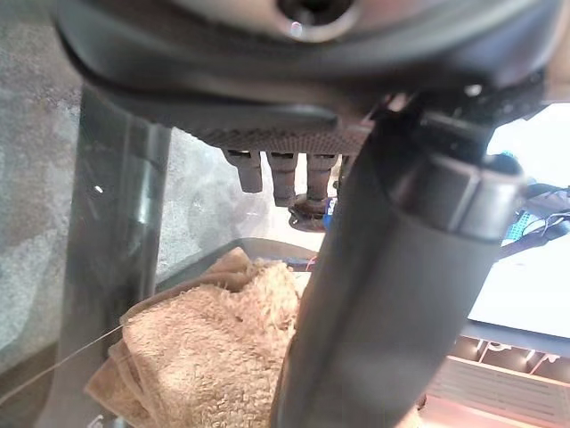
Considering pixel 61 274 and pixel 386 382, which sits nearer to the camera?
pixel 386 382

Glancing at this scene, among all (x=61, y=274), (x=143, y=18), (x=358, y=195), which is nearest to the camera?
(x=143, y=18)

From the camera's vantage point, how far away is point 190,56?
1.99 inches

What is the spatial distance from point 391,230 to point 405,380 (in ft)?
0.140

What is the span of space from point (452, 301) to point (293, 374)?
0.052 meters

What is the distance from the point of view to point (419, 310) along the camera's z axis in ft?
0.210

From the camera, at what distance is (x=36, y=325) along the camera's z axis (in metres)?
0.185

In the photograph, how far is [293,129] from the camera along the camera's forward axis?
0.067 meters

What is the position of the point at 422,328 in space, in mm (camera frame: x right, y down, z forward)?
(30, 25, 66)

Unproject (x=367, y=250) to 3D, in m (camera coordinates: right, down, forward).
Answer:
(0.017, 0.006, 0.066)

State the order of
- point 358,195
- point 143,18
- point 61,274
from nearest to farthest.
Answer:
point 143,18
point 358,195
point 61,274

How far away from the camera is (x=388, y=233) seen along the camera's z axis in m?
0.062

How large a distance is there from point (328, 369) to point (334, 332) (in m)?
0.012

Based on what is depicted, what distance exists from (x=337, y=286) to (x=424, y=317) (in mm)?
22

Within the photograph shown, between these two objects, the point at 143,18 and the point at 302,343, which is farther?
the point at 302,343

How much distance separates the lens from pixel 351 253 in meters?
0.069

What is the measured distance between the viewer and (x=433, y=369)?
7.3 centimetres

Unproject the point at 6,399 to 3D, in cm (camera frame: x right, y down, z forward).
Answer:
(-18.6, 11.2, 16.7)

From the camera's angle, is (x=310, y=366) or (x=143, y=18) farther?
(x=310, y=366)

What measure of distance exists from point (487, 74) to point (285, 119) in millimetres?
39

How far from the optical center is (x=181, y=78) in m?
0.054

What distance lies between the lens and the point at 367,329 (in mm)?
68
